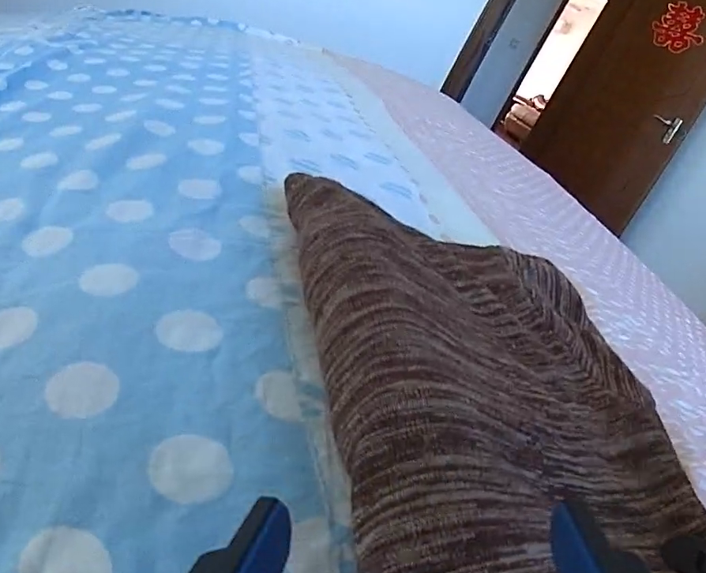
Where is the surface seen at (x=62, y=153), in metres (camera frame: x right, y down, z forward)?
(-0.224, -0.112, 0.316)

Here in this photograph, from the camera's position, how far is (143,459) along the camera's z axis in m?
0.14

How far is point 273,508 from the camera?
3.96 inches

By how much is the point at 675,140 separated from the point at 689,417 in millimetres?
2176

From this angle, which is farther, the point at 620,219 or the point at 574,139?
the point at 574,139

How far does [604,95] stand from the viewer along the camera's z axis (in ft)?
7.55

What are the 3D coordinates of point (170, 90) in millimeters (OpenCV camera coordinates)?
(-209, -229, 493)

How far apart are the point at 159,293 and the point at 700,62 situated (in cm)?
257.9

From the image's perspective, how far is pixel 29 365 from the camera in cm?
15.6

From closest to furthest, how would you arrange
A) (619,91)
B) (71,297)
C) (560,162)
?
(71,297) < (619,91) < (560,162)

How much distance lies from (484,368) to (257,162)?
26.1 centimetres

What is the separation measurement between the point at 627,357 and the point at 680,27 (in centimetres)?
253.0

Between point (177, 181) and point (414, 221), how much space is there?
19.2 centimetres

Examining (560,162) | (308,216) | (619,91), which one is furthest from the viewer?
(560,162)

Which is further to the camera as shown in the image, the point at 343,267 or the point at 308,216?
the point at 308,216

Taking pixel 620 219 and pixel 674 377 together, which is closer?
pixel 674 377

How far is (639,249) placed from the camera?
2121 mm

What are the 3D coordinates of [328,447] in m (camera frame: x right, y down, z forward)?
(-0.010, 0.061, 0.178)

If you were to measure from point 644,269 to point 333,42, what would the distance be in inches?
73.73

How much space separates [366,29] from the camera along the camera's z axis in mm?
2048

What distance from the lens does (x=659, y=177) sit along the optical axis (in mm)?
1986

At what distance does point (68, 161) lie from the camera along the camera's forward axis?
1.010 ft

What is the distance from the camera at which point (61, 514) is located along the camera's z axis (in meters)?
0.12
